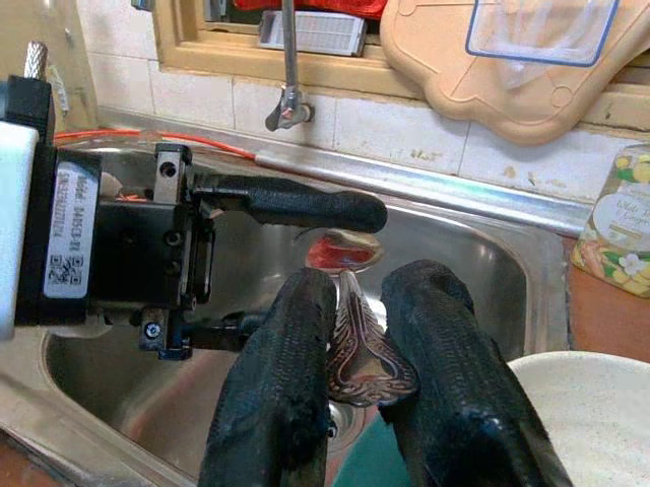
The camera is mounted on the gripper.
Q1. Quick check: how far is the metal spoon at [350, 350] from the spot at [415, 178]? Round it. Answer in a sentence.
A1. Taking depth into account, the metal spoon at [350, 350] and the spot at [415, 178] are 19 in apart.

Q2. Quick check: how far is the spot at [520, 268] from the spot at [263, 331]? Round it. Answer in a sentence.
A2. Taking depth into account, the spot at [520, 268] and the spot at [263, 331] are 15 in apart.

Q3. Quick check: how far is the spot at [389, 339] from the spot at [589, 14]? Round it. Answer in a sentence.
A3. Taking depth into account, the spot at [389, 339] and the spot at [589, 14] are 17 in apart.

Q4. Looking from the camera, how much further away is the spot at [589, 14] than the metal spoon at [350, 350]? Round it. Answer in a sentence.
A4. The spot at [589, 14] is more remote from the camera than the metal spoon at [350, 350] by 11 in.

